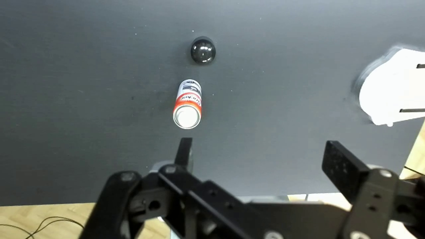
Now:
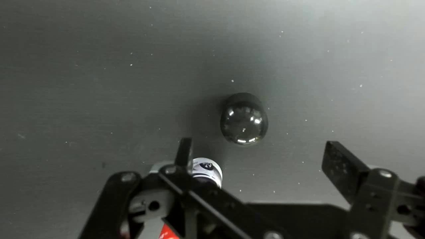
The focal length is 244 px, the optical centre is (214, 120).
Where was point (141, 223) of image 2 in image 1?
on the gripper
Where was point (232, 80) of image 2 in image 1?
[192, 30]
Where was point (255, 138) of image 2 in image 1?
[210, 58]
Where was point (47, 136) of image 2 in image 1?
[96, 87]
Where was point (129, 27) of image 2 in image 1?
[130, 12]
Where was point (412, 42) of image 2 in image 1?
out of view
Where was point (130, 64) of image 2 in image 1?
[135, 33]
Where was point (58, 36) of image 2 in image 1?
[91, 25]
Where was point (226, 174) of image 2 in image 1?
[202, 87]
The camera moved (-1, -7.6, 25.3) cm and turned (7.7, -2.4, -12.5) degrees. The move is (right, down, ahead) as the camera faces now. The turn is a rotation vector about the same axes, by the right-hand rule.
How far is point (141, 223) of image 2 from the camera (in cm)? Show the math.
In image 1: it moves with the camera, so can't triangulate
Depth by eye: about 11.3 cm
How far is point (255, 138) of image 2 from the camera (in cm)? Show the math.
In image 1: (210, 58)
Lens distortion: small
Corrected for the turn = (210, 58) rotated by (-7.7, 2.4, 12.5) degrees = (230, 93)
Disparity in y = 93 - 138 = -45 px
Pixels from centre = 93 - 120 = -27 px
Depth = (focal length * move down - pixels from centre * move ahead) / disparity = (244 * (-7.6) - (-27) * 25.3) / (-45) = (-1854.4 - (-683.1)) / (-45) = -1171.3 / (-45) = 26.0 cm
